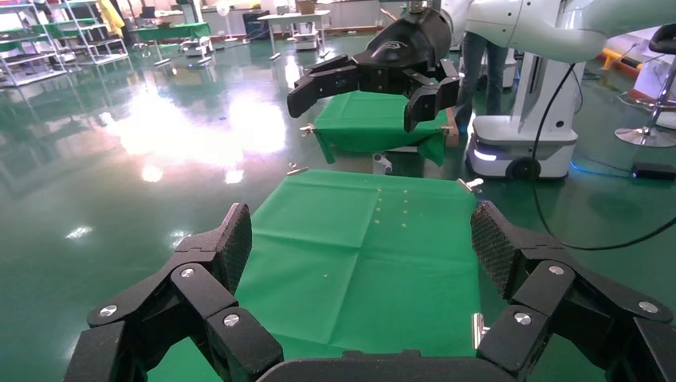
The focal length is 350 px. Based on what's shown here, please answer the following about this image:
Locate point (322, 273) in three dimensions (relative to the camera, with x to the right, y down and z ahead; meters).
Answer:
(-0.036, 0.172, 0.764)

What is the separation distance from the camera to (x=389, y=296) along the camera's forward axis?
0.715 metres

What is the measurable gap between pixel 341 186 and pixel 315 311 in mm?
465

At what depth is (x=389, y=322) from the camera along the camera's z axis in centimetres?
66.1

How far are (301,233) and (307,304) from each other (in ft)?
0.723

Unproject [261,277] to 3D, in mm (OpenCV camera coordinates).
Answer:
(-166, 178, 749)

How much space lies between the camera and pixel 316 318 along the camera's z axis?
0.666m

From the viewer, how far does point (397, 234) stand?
0.878m

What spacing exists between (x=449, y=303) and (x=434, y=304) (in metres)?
0.030

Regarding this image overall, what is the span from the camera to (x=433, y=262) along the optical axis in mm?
799

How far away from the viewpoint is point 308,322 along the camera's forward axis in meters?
0.656

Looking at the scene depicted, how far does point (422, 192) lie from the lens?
1.042 m

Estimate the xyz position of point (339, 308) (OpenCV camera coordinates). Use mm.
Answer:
(1, 224, 686)

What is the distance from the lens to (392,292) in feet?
2.371

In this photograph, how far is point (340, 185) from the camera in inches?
41.92

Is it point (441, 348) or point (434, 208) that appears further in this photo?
point (434, 208)

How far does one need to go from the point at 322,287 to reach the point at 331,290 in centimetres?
1.9

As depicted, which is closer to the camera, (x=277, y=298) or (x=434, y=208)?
(x=277, y=298)

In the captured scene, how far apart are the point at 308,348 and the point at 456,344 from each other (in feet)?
0.876

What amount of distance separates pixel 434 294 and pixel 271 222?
0.442 meters

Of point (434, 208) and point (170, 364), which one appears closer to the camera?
point (170, 364)
